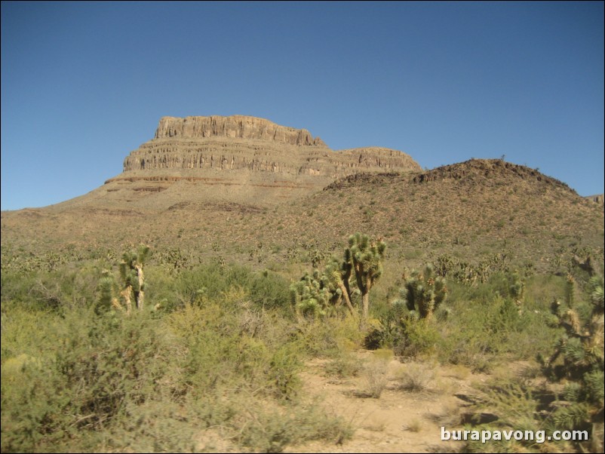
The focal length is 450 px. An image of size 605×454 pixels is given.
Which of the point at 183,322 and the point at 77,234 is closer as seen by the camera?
the point at 183,322

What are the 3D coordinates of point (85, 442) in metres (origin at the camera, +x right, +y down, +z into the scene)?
(-2.63, 2.61, 5.50)

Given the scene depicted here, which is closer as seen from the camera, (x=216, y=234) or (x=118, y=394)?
(x=118, y=394)

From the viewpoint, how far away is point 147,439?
549 cm

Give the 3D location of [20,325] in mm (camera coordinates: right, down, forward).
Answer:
(-4663, 1629, 7512)

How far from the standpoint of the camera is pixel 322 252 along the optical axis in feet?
107

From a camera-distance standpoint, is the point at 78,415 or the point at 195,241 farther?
the point at 195,241

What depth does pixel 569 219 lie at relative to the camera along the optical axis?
31.9 metres

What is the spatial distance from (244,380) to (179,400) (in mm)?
1078

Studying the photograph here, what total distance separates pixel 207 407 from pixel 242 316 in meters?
4.05

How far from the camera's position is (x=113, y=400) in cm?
629

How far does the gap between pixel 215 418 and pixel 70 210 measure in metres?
74.7

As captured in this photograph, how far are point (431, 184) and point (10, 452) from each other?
46.0 metres

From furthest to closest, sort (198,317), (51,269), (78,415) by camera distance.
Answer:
(51,269) > (198,317) > (78,415)

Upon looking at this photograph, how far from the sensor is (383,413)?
763 centimetres

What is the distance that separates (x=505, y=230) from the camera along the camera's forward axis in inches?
1329

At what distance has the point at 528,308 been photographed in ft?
51.0

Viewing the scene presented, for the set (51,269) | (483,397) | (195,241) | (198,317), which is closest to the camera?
(483,397)

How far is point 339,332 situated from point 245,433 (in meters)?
5.57

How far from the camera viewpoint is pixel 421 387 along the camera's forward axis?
28.9 feet

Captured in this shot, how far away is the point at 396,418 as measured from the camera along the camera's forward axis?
743cm

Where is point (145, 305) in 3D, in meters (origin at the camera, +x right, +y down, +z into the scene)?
(-3.61, 1.81, 10.43)

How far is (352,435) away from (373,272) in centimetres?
736
